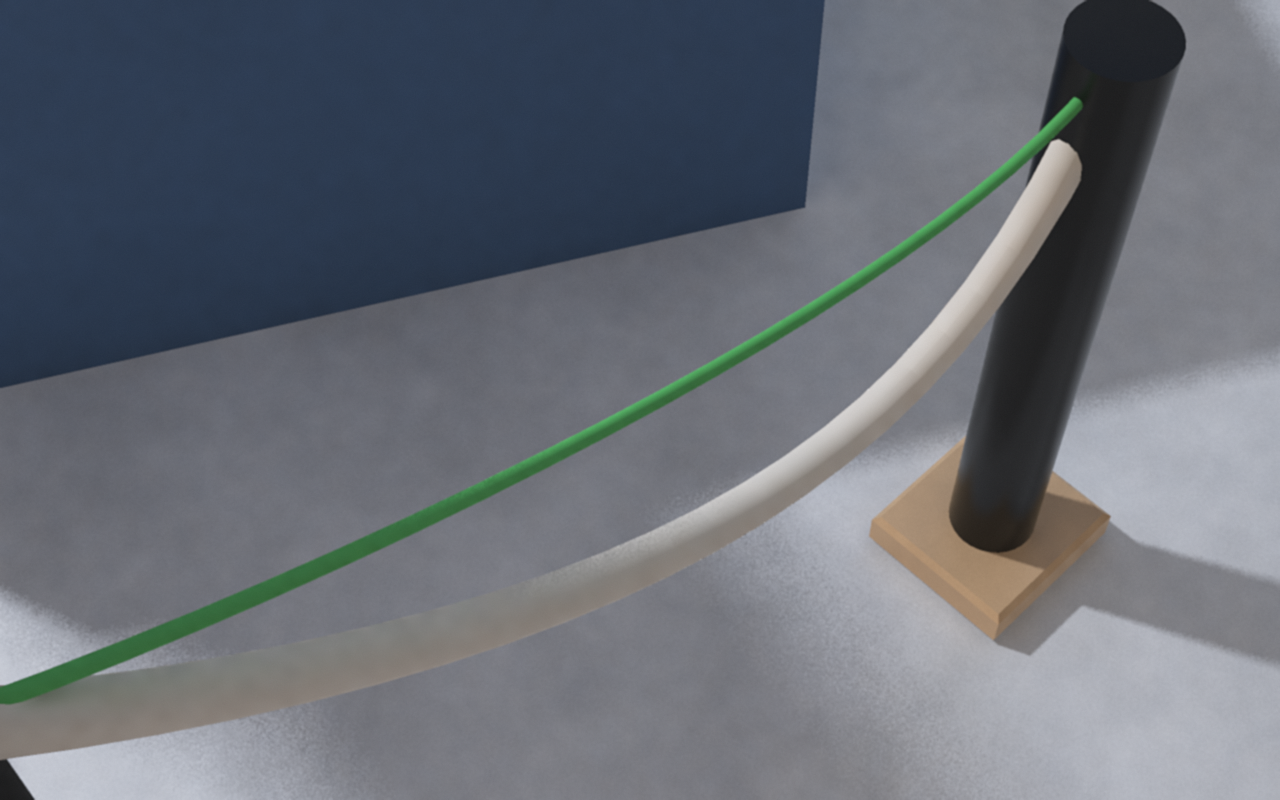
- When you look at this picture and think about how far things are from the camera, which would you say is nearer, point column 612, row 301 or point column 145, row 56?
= point column 145, row 56
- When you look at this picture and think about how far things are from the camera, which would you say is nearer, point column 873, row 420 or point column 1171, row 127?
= point column 873, row 420
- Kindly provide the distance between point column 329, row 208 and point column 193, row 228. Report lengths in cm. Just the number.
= 4.6
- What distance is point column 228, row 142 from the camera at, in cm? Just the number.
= 62.7
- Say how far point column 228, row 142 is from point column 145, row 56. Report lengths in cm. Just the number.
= 4.8
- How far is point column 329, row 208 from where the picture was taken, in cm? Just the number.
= 66.6
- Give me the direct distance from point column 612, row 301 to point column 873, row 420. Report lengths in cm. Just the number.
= 24.0
